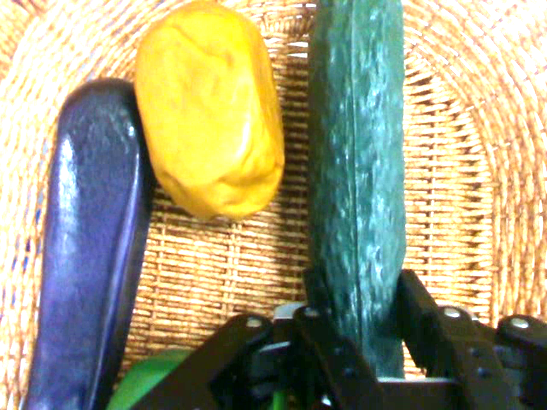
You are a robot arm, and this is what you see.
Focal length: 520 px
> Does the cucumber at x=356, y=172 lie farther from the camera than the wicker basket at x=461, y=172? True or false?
False.
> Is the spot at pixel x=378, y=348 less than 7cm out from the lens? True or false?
False.
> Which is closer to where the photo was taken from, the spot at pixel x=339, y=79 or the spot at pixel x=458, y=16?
The spot at pixel x=339, y=79.
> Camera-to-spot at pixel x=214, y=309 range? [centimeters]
23.0cm.
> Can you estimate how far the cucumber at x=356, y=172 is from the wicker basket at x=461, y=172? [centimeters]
9.5cm.
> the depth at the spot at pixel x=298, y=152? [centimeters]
23.8cm.
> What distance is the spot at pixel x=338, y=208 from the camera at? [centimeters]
16.0cm.
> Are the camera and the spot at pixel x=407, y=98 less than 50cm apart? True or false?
True.
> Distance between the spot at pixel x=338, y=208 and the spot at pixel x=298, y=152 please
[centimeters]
8.2cm.
